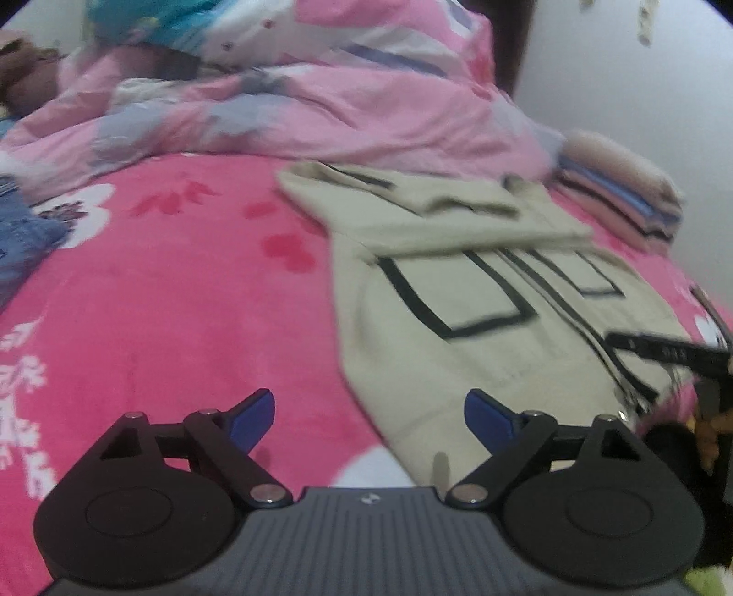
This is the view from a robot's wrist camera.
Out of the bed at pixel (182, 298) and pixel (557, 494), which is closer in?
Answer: pixel (557, 494)
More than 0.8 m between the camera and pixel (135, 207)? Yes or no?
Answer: no
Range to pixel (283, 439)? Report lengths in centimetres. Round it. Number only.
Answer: 19
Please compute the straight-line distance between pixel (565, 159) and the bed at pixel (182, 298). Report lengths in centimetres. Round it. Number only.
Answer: 86
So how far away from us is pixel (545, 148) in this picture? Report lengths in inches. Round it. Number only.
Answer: 27
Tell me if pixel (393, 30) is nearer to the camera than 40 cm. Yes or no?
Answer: no
